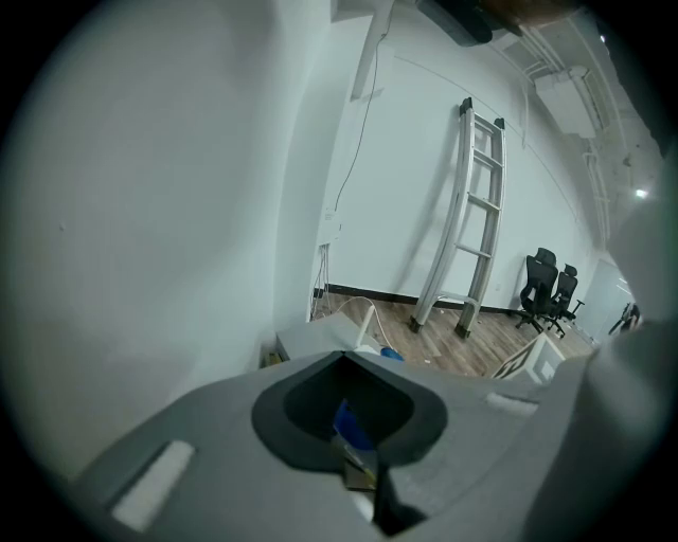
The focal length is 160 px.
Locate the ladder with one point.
[471, 212]

